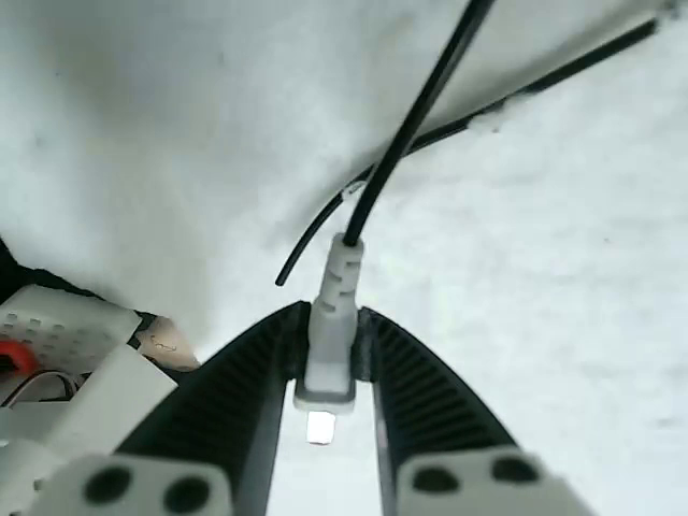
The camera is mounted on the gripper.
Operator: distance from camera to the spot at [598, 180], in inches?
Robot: 5.5 in
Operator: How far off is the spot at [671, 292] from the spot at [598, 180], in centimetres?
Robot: 4.9 cm
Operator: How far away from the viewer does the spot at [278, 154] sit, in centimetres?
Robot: 15.5 cm
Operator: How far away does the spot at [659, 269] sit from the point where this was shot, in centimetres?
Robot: 15.1 cm
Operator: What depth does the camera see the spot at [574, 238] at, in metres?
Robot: 0.151 m
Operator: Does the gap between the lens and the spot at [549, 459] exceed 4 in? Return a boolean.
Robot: true
